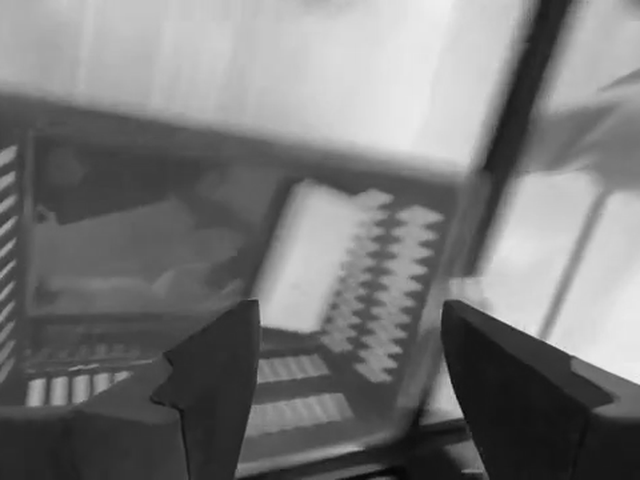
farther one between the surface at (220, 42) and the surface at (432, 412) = The surface at (432, 412).
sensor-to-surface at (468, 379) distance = 87mm.
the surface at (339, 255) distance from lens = 188mm.
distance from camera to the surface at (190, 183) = 169mm.
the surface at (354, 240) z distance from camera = 189mm.
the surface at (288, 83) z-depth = 180mm.
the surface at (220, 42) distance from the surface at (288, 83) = 32mm.
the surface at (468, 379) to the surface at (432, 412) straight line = 190mm.
